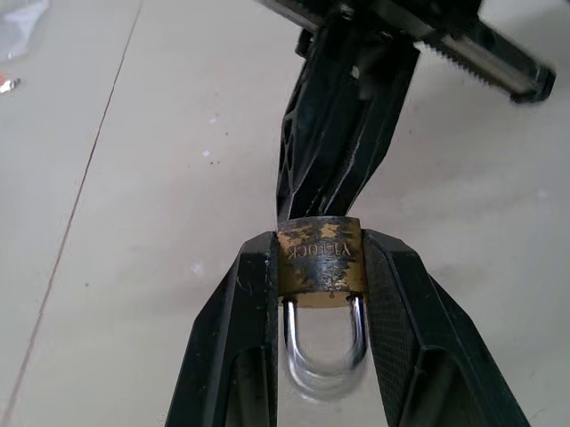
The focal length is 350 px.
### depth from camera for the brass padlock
around 92 millimeters

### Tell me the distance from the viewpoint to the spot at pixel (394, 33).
around 105 millimeters

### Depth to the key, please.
The camera can't see the key from here.

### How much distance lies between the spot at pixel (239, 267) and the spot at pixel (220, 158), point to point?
around 175 millimeters

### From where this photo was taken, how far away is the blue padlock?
There isn't a blue padlock in this view.

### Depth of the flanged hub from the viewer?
I don't see the flanged hub anywhere in the frame.

